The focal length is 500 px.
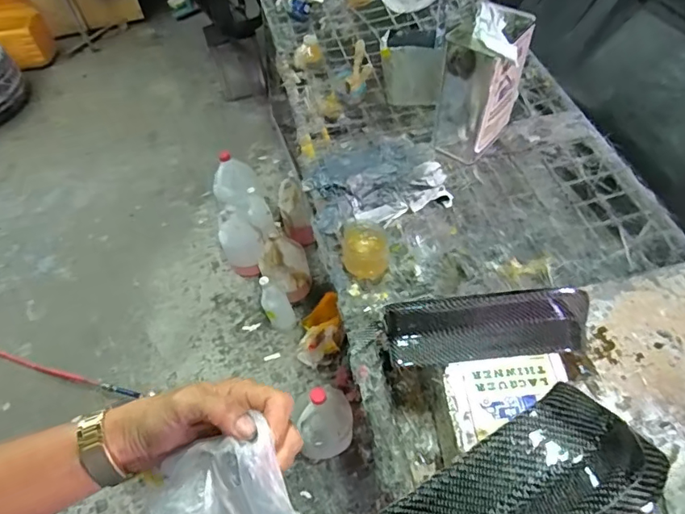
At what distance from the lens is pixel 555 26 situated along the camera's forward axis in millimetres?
1847

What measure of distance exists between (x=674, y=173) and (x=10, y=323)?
2230mm

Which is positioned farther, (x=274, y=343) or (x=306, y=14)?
(x=274, y=343)

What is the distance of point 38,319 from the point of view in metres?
1.739

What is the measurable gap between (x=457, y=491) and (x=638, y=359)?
0.521 metres

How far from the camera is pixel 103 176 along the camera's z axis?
7.216 ft

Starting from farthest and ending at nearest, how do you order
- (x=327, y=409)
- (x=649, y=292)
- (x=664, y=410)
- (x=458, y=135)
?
(x=327, y=409)
(x=458, y=135)
(x=649, y=292)
(x=664, y=410)

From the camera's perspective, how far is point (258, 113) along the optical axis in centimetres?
234.8

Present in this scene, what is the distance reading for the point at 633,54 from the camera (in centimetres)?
166.6

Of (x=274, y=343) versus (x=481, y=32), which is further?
(x=274, y=343)

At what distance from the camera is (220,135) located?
223.6 centimetres

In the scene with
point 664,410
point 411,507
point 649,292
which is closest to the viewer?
point 411,507

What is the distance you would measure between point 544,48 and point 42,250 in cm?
205.5

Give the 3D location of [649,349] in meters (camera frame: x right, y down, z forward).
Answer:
(0.449, 0.136, 0.724)

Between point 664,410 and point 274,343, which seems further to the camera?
point 274,343

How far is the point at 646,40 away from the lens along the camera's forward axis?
1.633m

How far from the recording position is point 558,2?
1.827 meters

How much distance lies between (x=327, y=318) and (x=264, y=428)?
4.054ft

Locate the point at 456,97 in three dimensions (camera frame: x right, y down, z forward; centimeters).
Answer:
(22.2, -31.1, 96.9)

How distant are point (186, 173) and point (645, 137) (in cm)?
174.5

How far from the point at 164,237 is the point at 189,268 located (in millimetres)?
197

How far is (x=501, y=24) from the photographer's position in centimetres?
84.2

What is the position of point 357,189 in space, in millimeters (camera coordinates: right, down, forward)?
(30, -130, 957)
